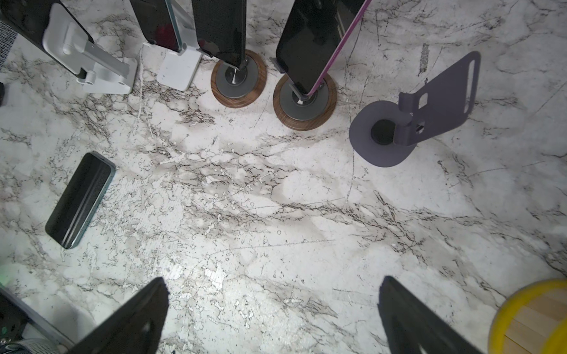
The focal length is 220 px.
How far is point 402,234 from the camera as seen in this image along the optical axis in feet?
0.92

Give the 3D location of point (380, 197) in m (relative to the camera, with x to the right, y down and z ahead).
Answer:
(0.125, 0.024, 0.290)

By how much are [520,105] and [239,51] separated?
348 mm

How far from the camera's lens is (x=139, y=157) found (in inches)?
13.91

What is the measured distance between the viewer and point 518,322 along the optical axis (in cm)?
23.8

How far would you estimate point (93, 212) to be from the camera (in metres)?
0.35

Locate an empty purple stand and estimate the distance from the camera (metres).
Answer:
[440, 96], 0.203 metres

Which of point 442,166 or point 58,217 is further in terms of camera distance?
point 58,217

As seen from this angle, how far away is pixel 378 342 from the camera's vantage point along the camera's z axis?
10.72 inches

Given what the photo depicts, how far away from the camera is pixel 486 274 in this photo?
0.26 meters

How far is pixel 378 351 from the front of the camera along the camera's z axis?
27.1cm

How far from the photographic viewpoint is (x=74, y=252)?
0.35 metres

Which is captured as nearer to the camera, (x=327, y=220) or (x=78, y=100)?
(x=327, y=220)

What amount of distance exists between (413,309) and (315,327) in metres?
0.25

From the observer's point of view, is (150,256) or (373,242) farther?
(150,256)

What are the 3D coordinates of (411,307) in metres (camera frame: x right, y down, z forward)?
(0.044, 0.042, 0.079)

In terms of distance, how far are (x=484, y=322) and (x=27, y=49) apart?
90.5 centimetres
